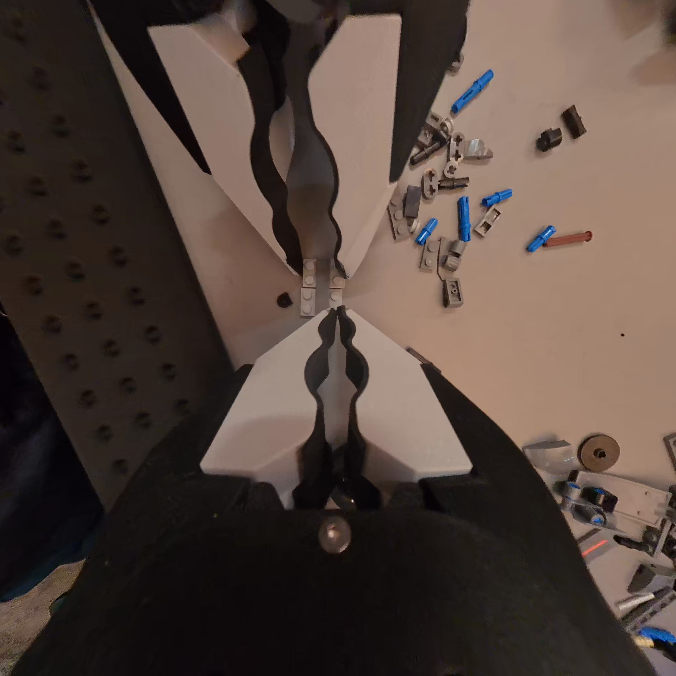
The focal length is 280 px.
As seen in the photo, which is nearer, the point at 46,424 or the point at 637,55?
the point at 637,55

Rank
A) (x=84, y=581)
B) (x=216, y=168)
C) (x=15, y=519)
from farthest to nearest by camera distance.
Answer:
(x=15, y=519) > (x=216, y=168) > (x=84, y=581)

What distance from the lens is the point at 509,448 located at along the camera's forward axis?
2.70 inches

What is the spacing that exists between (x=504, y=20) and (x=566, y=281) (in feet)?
0.463

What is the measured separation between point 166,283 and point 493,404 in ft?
0.665

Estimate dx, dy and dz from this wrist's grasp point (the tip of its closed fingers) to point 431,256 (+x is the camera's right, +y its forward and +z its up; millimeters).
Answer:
(53, 9, 31)

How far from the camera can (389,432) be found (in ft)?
0.236

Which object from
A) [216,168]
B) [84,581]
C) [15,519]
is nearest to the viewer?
[84,581]

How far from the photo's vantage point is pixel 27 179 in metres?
0.141

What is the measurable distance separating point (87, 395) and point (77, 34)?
18.2 centimetres

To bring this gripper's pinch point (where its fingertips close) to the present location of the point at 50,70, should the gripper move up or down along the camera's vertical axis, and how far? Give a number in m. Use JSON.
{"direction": "up", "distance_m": 0.112}

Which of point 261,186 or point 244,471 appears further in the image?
point 261,186

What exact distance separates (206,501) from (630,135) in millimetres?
253

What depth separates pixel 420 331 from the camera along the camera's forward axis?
17.1 cm

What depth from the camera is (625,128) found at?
0.504ft

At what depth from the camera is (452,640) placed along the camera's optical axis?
0.039 metres

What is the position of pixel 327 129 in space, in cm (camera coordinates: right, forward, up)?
(-0.3, 8.8, 6.5)

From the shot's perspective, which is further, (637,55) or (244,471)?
(637,55)

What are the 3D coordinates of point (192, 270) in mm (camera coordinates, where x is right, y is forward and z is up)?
(-84, 164, 39)

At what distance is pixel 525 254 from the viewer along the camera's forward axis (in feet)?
0.536

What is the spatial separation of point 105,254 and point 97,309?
0.097 feet

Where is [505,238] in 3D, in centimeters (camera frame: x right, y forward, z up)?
(9.6, 16.2, 5.7)

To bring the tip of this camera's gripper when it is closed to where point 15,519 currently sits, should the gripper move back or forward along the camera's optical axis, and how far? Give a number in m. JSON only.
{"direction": "forward", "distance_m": 0.023}

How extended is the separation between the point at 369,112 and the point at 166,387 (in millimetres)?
157

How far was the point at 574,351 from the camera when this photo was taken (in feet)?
0.560

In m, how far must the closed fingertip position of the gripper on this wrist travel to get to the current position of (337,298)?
0.015

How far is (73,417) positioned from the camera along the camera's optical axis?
0.157m
